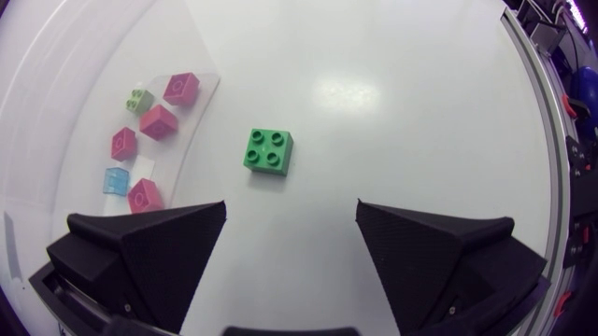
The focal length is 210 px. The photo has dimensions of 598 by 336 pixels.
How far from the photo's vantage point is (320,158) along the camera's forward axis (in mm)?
171

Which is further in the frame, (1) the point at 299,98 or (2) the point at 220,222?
(1) the point at 299,98

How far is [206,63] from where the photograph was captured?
19.5 cm

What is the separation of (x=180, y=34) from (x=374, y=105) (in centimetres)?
18.2

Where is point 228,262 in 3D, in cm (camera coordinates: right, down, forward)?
(-5.2, 9.3, 15.5)

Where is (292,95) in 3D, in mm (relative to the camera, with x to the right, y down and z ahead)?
(3, -54, 196)

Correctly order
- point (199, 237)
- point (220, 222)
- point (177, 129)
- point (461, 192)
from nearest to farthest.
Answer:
point (199, 237), point (220, 222), point (461, 192), point (177, 129)

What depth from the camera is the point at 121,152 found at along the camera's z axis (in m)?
0.117

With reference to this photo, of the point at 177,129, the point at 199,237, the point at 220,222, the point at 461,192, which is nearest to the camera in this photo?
the point at 199,237

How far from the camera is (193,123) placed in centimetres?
20.5

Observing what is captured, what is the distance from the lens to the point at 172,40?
137 millimetres

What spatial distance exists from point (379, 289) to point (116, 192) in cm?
21.1

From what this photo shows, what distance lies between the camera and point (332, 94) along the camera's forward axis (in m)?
0.189

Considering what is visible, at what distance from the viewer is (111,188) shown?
11.1 cm

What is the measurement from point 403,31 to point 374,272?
10.23 inches

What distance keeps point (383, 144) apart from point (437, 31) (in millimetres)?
195

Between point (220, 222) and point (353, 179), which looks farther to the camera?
point (353, 179)

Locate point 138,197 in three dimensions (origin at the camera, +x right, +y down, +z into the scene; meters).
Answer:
(-0.127, 0.038, 0.141)

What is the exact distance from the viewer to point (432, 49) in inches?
7.34

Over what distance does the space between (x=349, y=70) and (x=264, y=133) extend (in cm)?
10.7

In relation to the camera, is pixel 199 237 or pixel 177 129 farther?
pixel 177 129

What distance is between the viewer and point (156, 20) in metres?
0.111

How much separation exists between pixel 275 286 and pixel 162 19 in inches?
8.89
